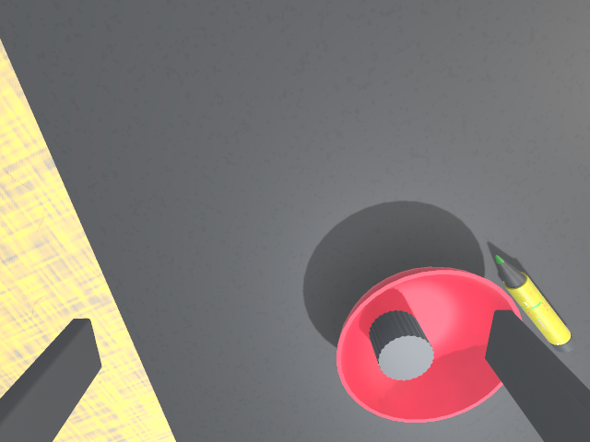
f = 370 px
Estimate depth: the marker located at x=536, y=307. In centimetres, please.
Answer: About 27.7 cm
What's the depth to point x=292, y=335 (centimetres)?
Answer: About 29.9 cm
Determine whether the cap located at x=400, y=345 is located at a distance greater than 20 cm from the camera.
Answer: Yes
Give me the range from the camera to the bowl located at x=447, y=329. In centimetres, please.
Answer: About 29.7 cm
